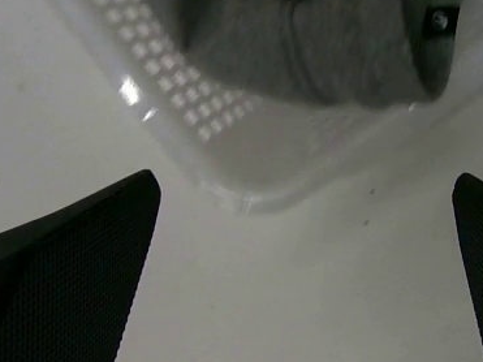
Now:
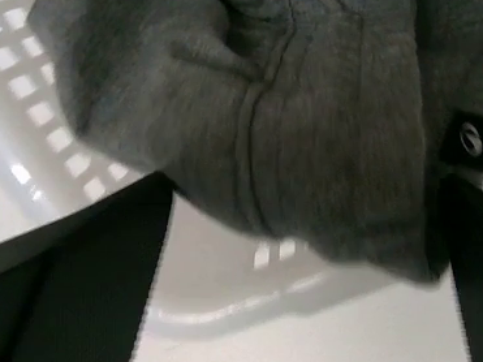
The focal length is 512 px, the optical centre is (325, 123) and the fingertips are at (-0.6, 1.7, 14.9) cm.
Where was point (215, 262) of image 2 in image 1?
[283, 153]
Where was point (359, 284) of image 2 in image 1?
[387, 139]
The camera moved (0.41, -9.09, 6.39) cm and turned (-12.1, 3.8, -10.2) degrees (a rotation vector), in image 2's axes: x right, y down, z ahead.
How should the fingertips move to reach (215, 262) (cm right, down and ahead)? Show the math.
In image 1: (283, 153)
Lens distortion: small
With the camera's turn undone = (283, 153) rotated by (12.1, -3.8, 10.2) degrees = (253, 33)
Parallax in y = 33 - 262 = -229 px
Pixels from centre = 33 - 123 = -90 px
Depth = (focal length · move down - pixels from centre · move ahead) / parallax = (512 · (-9.09) - (-90) · 6.39) / (-229) = (-4654.08 - (-575.1)) / (-229) = -4078.98 / (-229) = 17.8 cm
Right of the camera = (x - centre x) · depth / focal length = (215 - 325) · 17.8 / 512 = -3.8 cm
Down from the camera = (y - centre y) · depth / focal length = (262 - 123) · 17.8 / 512 = 4.8 cm
From the fingertips = (right, down, depth) - fingertips = (-3.8, 4.8, 17.8) - (-0.6, 1.7, 14.9) = (-3.2, 3.1, 2.9) cm
Between the fingers? no
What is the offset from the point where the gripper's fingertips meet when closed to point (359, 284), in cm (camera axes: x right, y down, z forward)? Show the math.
In image 1: (387, 139)
Lens distortion: small
With the camera's turn undone = (387, 139) rotated by (12.1, -3.8, 10.2) degrees = (359, 39)
Parallax in y = 39 - 284 = -245 px
Pixels from centre = 39 - 123 = -84 px
Depth = (focal length · move down - pixels from centre · move ahead) / parallax = (512 · (-9.09) - (-84) · 6.39) / (-245) = (-4654.08 - (-536.76)) / (-245) = -4117.32 / (-245) = 16.8 cm
Right of the camera = (x - centre x) · depth / focal length = (359 - 325) · 16.8 / 512 = 1.1 cm
Down from the camera = (y - centre y) · depth / focal length = (284 - 123) · 16.8 / 512 = 5.3 cm
From the fingertips = (right, down, depth) - fingertips = (1.1, 5.3, 16.8) - (-0.6, 1.7, 14.9) = (1.7, 3.6, 1.9) cm
Between the fingers? no
